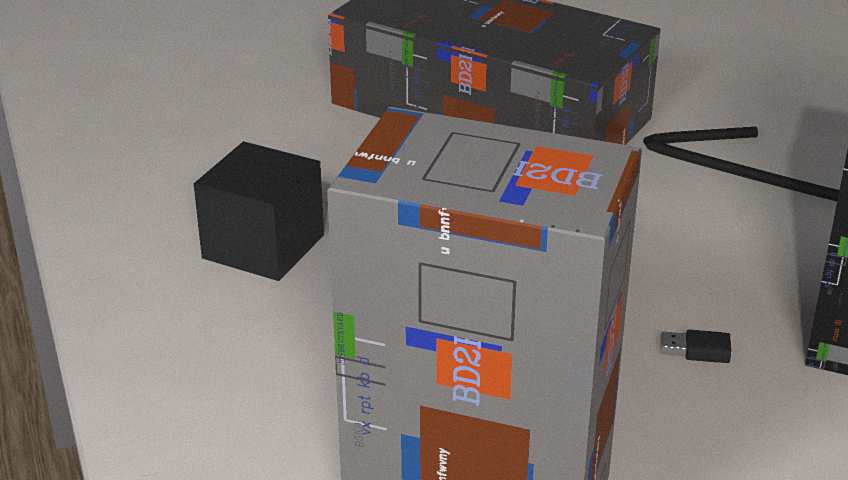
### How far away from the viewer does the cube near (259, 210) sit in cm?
70.3

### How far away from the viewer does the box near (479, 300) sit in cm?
49.1

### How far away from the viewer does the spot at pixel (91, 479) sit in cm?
60.3

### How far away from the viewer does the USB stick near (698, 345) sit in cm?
66.6

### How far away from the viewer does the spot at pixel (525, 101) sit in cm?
80.1

